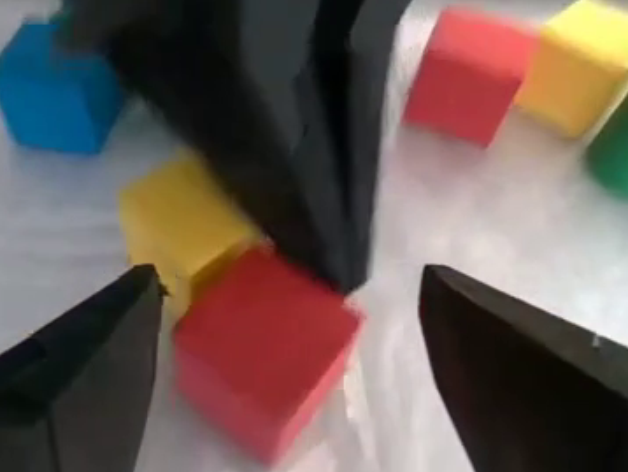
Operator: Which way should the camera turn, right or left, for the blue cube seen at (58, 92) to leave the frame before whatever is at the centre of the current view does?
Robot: Right
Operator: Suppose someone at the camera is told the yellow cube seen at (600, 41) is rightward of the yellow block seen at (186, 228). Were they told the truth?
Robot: Yes
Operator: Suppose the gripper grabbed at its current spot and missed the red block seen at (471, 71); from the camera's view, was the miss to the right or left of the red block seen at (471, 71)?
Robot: Left
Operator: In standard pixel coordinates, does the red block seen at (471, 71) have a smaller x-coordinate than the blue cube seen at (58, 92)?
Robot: No
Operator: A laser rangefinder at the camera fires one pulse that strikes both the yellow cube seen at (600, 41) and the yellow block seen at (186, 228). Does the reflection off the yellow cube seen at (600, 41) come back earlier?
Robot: No
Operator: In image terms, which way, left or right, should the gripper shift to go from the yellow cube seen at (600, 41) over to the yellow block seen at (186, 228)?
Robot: Left
